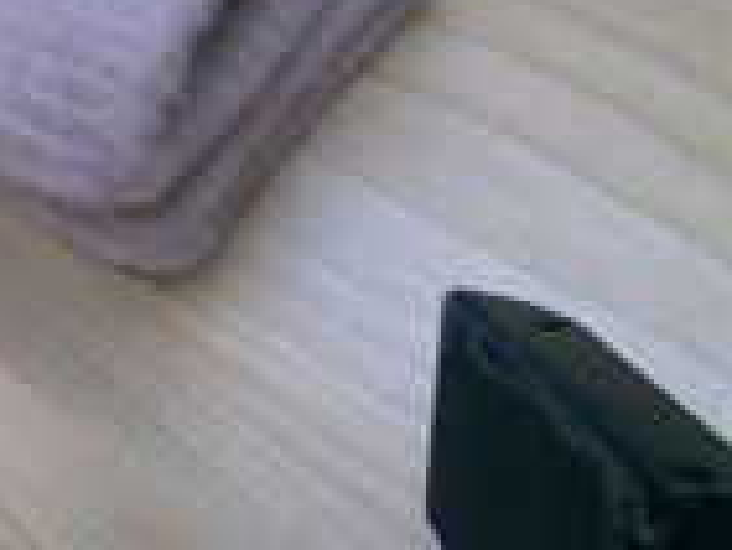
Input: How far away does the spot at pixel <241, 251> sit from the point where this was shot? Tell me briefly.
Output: I'd say 17.4 cm.
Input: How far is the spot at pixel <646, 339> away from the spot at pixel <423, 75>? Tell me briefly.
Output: Looks like 5.5 cm.
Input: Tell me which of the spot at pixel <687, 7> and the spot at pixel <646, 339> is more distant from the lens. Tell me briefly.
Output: The spot at pixel <687, 7> sits farther back.
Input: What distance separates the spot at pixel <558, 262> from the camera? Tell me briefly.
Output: That's 17.6 cm.
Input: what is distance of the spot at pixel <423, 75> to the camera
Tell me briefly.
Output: 19.1 cm.
